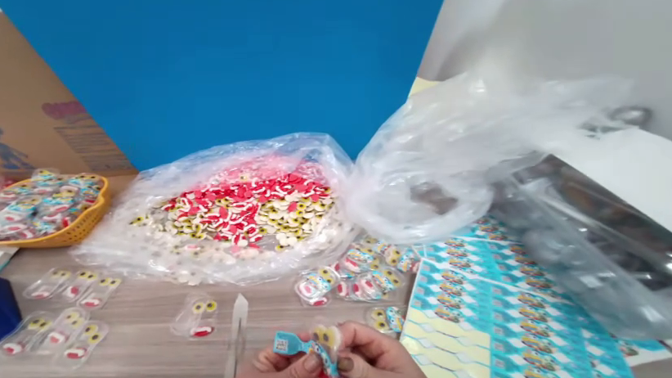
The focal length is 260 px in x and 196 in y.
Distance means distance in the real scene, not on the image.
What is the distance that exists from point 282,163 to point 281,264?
0.27 m

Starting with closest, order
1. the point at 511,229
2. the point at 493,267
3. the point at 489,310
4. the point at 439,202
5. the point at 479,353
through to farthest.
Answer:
the point at 479,353
the point at 489,310
the point at 493,267
the point at 511,229
the point at 439,202

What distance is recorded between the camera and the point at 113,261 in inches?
15.44

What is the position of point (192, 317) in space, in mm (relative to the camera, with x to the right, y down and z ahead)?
(-228, 272, 349)

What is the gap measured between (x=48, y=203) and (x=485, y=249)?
2.762 feet

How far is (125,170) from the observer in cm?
65.5

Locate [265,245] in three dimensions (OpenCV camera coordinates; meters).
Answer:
(-0.144, 0.150, 0.486)

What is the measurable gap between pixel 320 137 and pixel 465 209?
1.130 feet

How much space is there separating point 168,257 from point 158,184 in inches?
8.60

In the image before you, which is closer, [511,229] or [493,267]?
[493,267]

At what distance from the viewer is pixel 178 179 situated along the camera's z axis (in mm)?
521

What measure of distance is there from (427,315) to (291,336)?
25.5cm

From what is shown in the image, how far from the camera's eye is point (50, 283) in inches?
14.33

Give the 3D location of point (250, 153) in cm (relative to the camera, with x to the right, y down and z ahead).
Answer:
(-18.1, -9.8, 52.3)

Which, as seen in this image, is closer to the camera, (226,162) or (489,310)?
(489,310)

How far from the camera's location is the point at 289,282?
422 mm

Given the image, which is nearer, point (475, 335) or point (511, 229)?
point (475, 335)

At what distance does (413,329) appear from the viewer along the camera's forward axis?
380 mm

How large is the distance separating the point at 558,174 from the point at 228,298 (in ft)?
2.12

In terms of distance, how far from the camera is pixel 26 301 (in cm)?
33.6

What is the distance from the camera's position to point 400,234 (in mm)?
470

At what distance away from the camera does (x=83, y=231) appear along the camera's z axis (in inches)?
16.59

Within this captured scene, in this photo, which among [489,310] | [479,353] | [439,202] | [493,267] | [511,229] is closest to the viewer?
[479,353]
